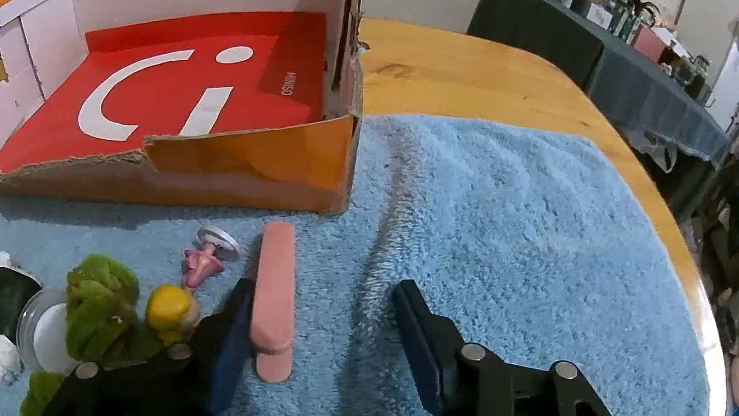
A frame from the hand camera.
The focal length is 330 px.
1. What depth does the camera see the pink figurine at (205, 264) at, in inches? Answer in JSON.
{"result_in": 4.6}
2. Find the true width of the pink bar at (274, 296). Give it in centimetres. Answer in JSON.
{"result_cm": 1.4}
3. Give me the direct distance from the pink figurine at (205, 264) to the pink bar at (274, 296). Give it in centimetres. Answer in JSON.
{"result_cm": 3.0}
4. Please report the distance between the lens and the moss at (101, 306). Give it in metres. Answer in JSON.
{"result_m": 0.085}
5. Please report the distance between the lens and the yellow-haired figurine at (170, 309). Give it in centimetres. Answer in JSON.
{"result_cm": 10.2}
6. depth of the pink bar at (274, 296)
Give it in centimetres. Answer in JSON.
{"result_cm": 10.9}
